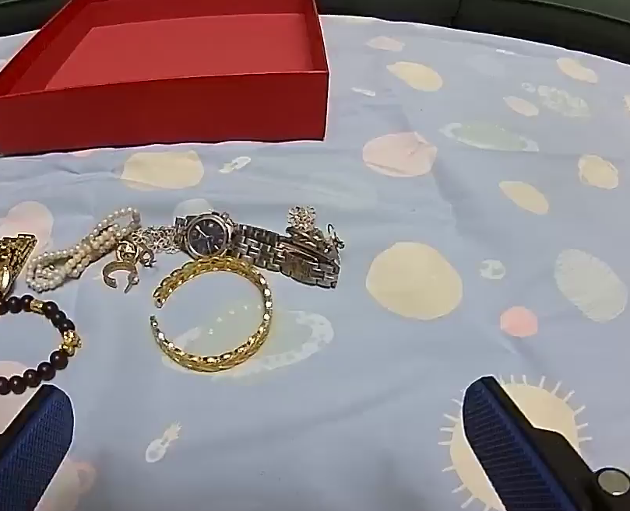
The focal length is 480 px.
Question: Is it point (153, 293) or point (452, 104) that's closer to the camera? Answer in a sentence.
Answer: Point (153, 293) is closer.

Question: Camera-to-point (343, 206) range? Tell me briefly.
Answer: About 26.2 cm from the camera.

Question: Can you tell how far point (209, 1) is from the camera? Tell me briefly.
Answer: Approximately 43.2 cm.

Question: quick check: point (533, 283) or point (341, 162) closer to cam? Answer in a sentence.
Answer: It's point (533, 283).

Question: Is point (127, 118) less than 20 cm out from the lens?
Answer: No.

